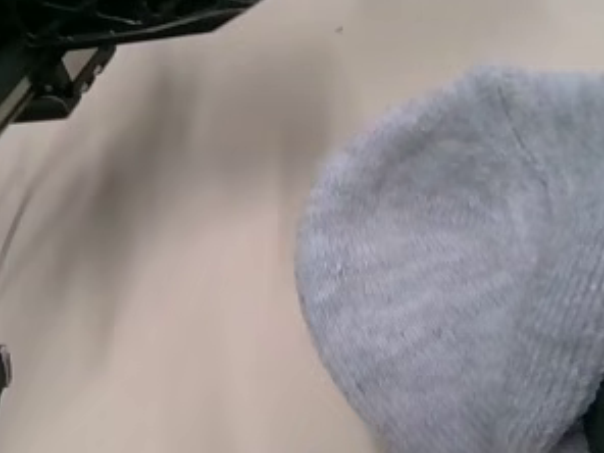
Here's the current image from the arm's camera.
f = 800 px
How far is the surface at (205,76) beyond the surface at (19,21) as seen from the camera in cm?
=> Approximately 10.1 cm.
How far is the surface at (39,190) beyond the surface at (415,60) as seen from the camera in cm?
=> Approximately 10.8 cm.
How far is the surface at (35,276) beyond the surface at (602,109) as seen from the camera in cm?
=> Approximately 17.7 cm.
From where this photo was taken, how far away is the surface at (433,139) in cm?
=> Around 12.7 cm.
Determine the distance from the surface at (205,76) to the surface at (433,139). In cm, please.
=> About 19.5 cm, straight-line.
